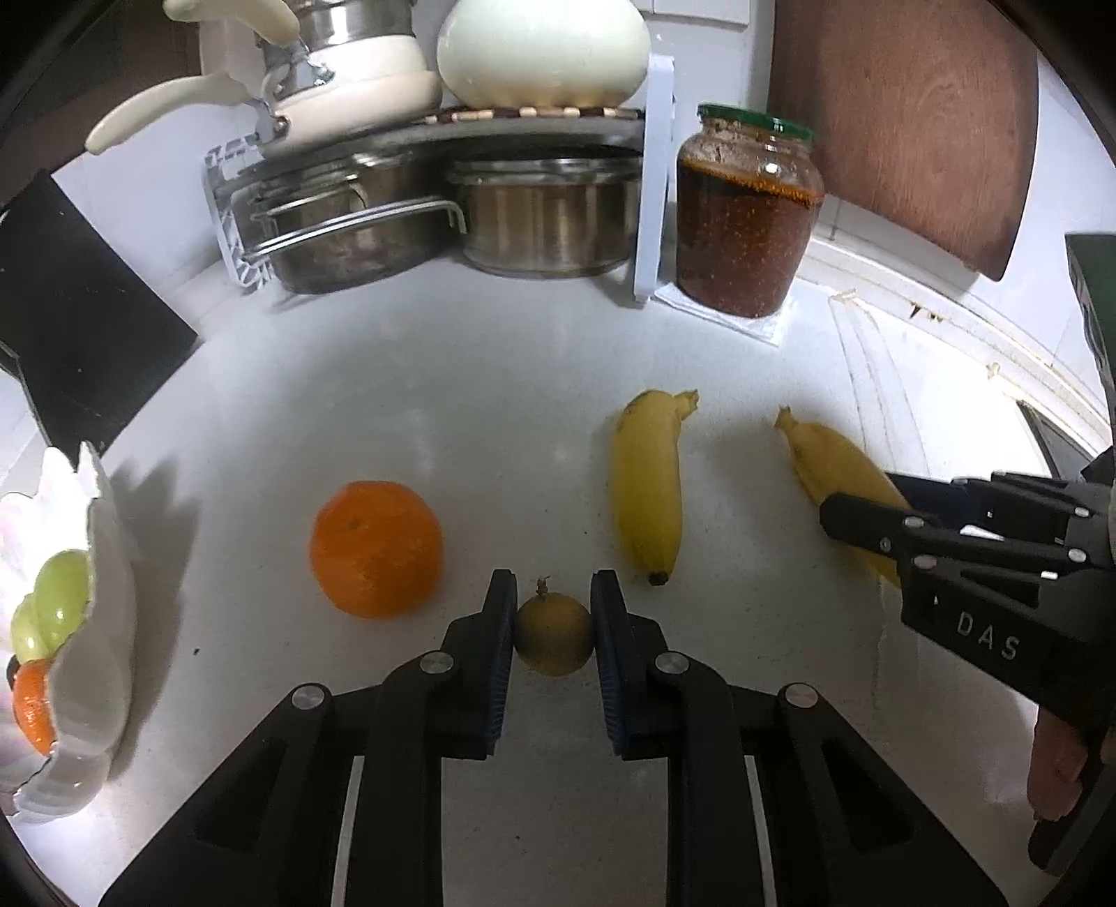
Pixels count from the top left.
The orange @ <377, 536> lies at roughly 11.8 centimeters from the camera.
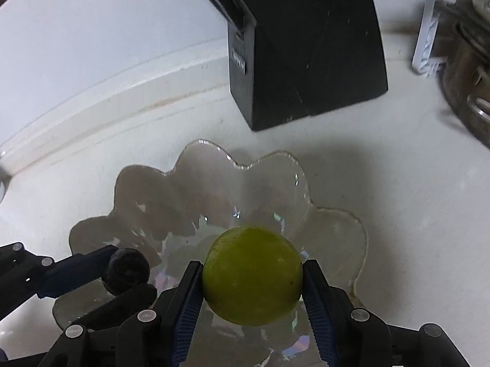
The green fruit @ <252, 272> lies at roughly 10.1 centimeters from the camera.
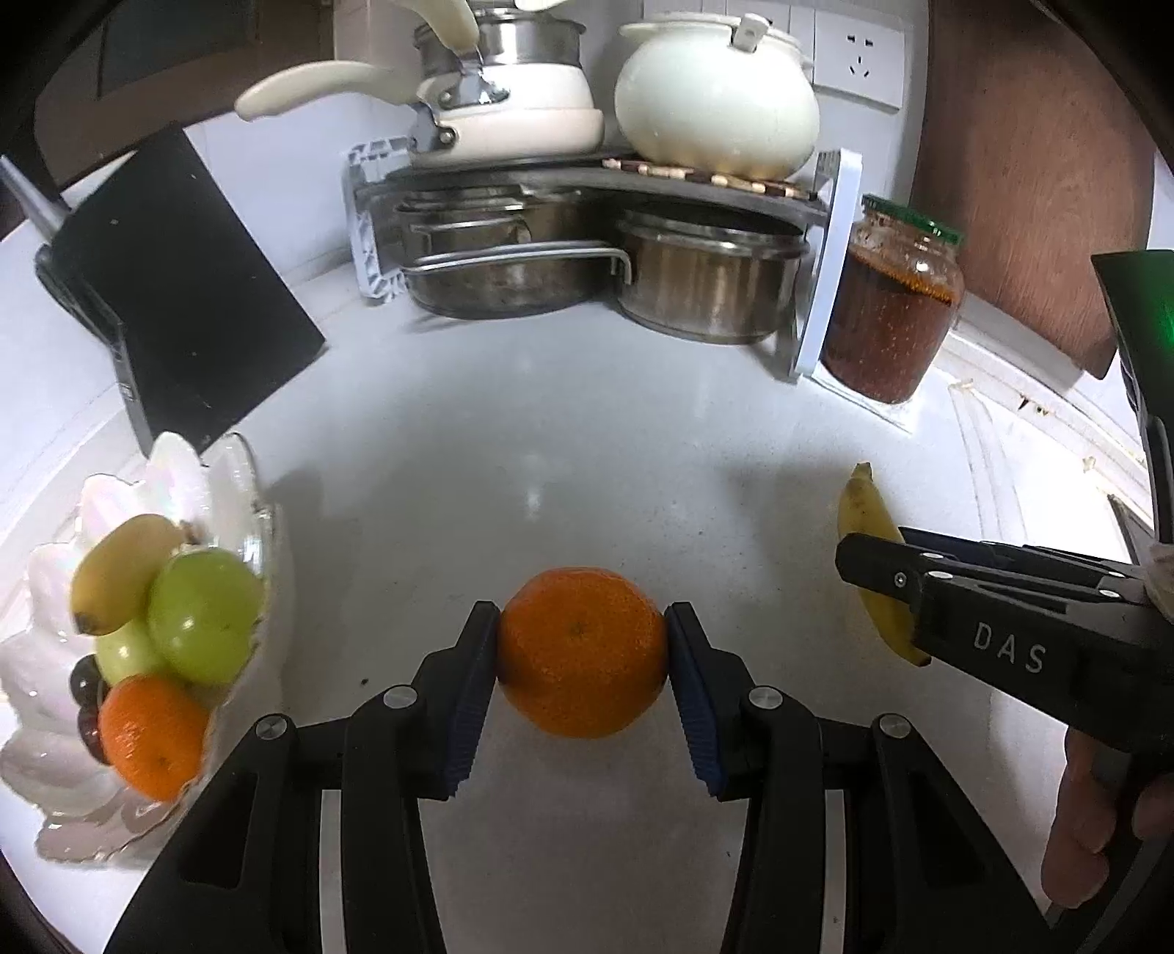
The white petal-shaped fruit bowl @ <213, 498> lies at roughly 14.9 centimeters from the camera.
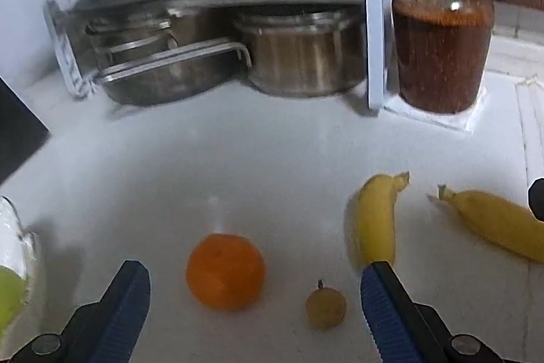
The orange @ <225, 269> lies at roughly 21.1 centimeters from the camera.
